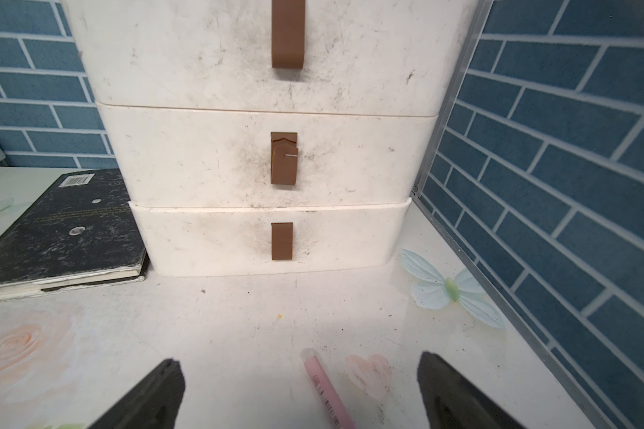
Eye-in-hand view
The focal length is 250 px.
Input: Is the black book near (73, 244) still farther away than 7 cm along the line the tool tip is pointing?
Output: Yes
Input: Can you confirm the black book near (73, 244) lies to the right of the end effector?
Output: No
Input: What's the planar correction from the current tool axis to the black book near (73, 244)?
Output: 23.3 cm to the left, 4.6 cm down
